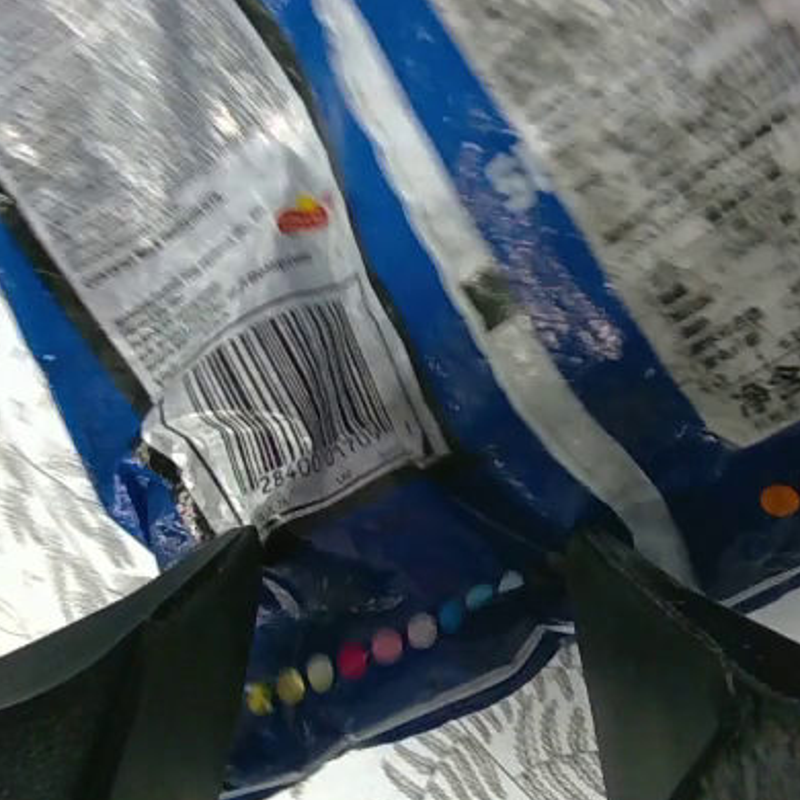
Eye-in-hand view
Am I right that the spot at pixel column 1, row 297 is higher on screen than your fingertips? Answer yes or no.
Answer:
Yes.
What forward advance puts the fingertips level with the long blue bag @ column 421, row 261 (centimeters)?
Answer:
About 3.2 cm.
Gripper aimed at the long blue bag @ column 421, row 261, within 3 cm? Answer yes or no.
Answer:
no
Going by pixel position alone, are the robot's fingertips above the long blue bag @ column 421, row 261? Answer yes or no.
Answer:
No.
